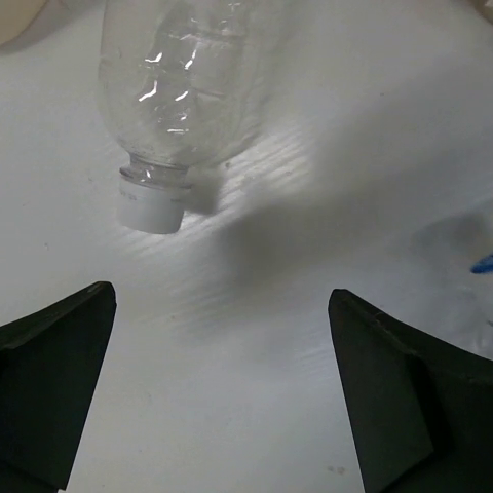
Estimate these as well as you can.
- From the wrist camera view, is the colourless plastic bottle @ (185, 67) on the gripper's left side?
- Yes.
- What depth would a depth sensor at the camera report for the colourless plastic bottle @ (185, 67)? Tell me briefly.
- Depth: 197 mm.
